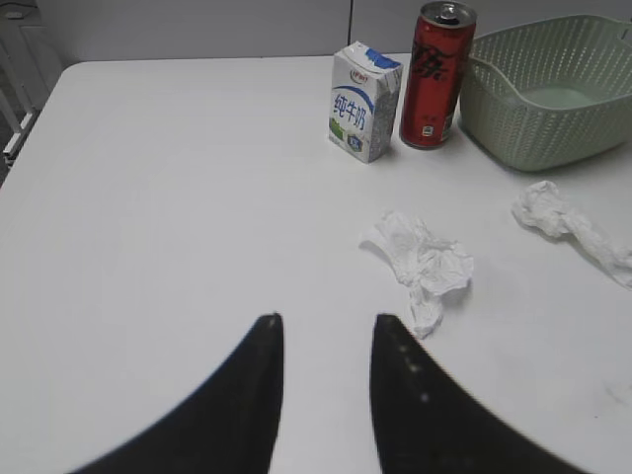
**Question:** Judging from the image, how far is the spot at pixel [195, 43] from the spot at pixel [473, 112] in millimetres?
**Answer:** 392

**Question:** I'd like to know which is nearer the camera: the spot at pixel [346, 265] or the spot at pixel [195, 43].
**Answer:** spot at pixel [346, 265]

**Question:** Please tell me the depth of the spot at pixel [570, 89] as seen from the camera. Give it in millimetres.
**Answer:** 618

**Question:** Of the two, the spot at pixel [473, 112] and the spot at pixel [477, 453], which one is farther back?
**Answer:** spot at pixel [473, 112]

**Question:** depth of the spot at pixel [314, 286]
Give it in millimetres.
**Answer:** 428

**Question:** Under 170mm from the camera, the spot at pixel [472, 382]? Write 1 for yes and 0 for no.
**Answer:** 0

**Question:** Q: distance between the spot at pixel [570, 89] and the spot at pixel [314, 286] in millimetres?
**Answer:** 437

